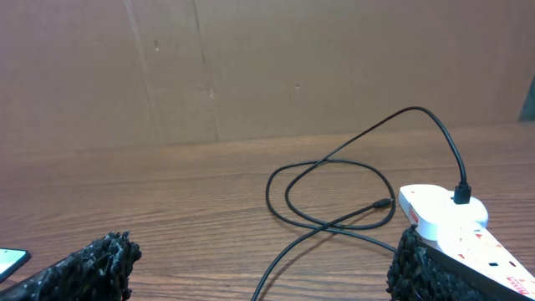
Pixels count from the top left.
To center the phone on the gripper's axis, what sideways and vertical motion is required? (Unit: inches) 13.0 in left; 8.1 in down.
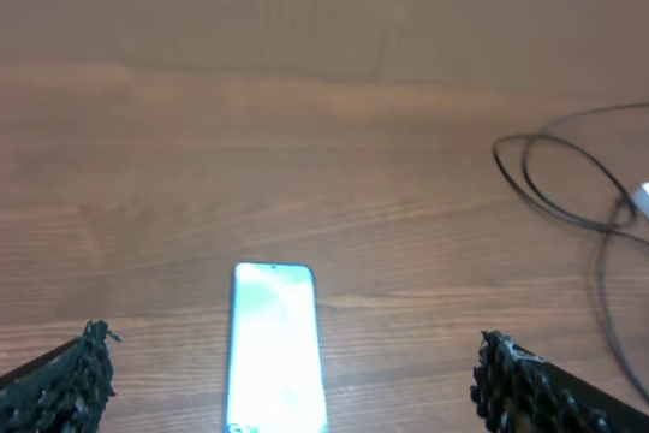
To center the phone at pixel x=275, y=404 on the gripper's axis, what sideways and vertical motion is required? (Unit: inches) 0.7 in left; 7.6 in down.
